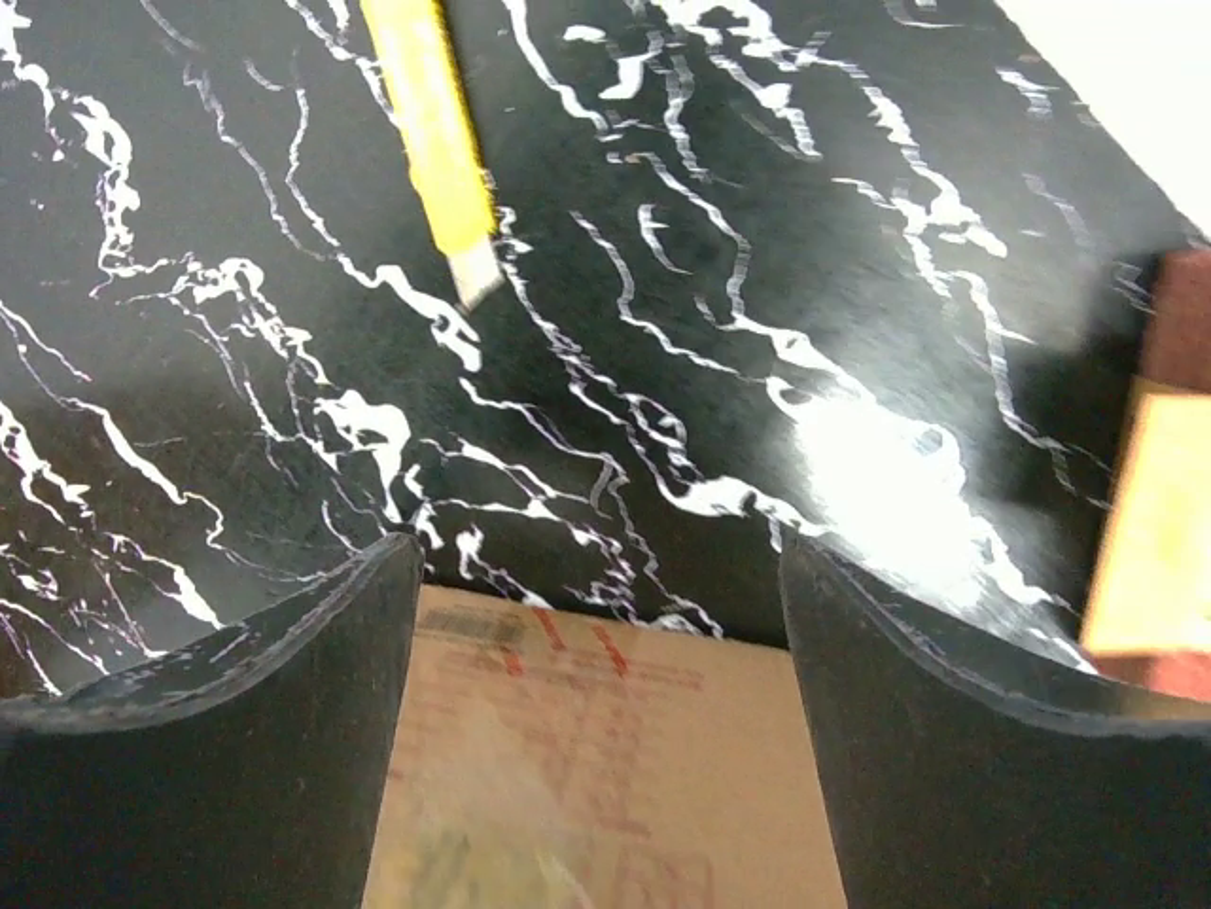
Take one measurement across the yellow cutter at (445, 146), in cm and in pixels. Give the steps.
Actual size ≈ 2.5 cm
Endpoints: (408, 158), (475, 138)
Size in the image = √((475 − 408)² + (158 − 138)²) = 70 px
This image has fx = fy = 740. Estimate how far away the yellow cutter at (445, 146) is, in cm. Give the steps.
Depth = focal length × actual size / size in the image = 740 × 2.5 / 70 = 26.4 cm
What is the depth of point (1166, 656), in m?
0.22
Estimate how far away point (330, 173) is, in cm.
27.5
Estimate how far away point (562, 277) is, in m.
0.27
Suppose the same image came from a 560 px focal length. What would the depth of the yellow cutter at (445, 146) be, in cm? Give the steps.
Depth = focal length × actual size / size in the image = 560 × 2.5 / 70 = 20.0 cm
